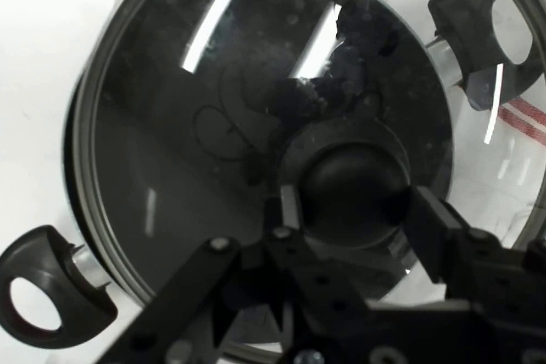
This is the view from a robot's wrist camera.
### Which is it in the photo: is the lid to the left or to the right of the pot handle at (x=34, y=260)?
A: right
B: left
A

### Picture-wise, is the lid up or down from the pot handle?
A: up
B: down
A

